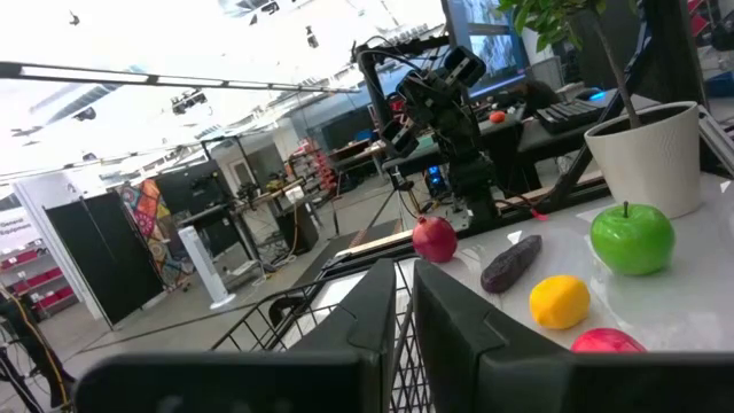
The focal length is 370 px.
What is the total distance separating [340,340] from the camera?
6.1 centimetres

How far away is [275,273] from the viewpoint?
3.678 metres

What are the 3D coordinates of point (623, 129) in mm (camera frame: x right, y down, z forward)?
(329, -105, 478)

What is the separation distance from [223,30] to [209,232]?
7.555ft

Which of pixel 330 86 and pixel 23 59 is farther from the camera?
pixel 330 86

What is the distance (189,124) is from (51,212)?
5.742 ft

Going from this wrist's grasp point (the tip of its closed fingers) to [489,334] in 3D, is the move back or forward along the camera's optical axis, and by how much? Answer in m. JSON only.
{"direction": "back", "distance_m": 0.046}

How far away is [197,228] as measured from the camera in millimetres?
3882

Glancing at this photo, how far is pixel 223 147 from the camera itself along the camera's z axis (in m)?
4.570

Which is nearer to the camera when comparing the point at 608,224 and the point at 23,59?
the point at 608,224

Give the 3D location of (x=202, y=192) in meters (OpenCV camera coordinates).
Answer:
(-1.923, -0.205, 4.239)

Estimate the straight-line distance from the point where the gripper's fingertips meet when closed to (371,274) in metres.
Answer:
0.020

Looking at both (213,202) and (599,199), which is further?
(213,202)

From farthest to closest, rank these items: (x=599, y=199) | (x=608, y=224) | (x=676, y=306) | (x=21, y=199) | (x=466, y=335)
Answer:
(x=21, y=199), (x=599, y=199), (x=608, y=224), (x=676, y=306), (x=466, y=335)

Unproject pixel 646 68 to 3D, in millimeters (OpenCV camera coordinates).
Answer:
(388, -200, 517)

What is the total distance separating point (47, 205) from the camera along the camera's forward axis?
3.949 m

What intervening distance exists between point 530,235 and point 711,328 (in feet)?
0.700

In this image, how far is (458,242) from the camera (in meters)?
0.574

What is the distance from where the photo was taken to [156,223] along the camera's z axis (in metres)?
4.205

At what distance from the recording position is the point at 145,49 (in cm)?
387.0

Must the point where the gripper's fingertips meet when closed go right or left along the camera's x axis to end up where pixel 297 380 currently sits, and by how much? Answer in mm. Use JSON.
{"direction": "left", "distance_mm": 17}

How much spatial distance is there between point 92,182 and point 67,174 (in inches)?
9.52

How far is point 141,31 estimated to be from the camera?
3.688 m

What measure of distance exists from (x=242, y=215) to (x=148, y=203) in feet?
3.755

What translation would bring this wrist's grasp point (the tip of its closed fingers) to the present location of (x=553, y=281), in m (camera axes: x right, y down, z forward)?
(0.157, 0.046, 0.227)

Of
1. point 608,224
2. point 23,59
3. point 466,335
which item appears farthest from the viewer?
point 23,59

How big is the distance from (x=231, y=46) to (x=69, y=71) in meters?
1.591
